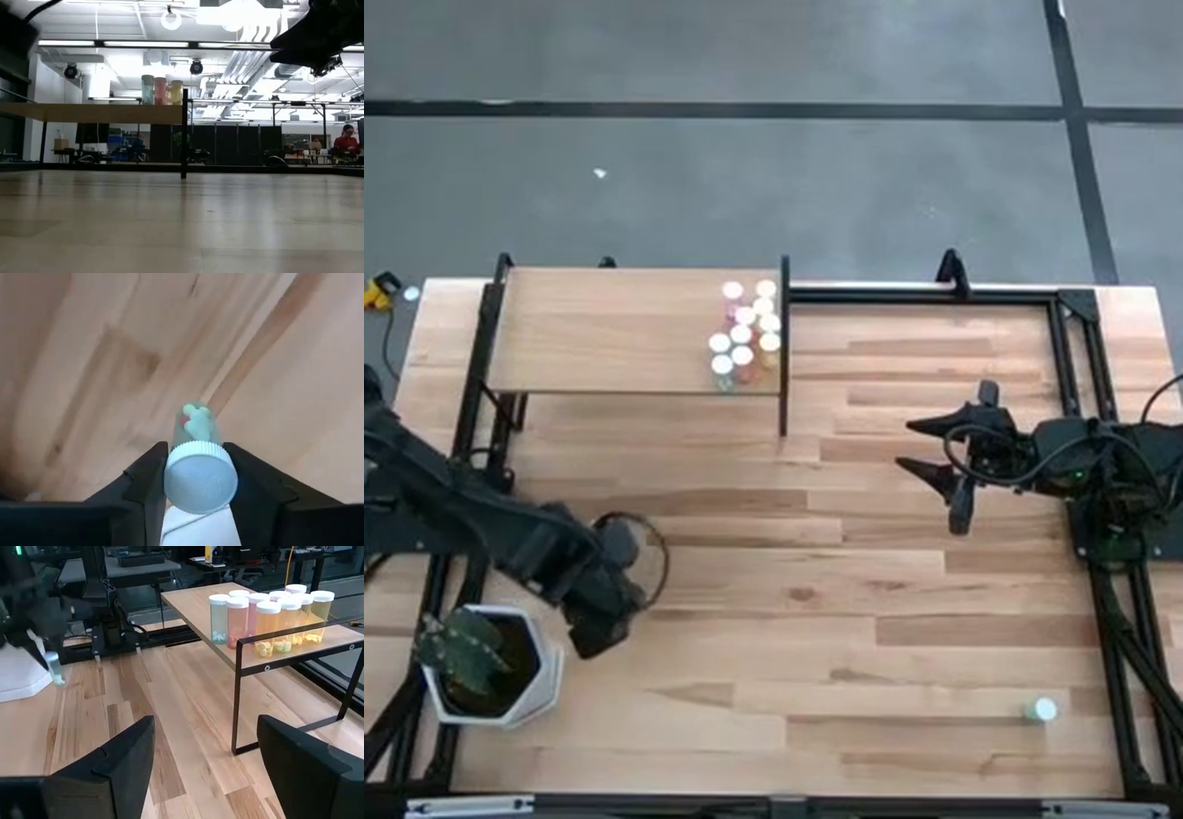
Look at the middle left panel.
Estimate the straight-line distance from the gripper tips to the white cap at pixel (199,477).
Something like 2.9 centimeters.
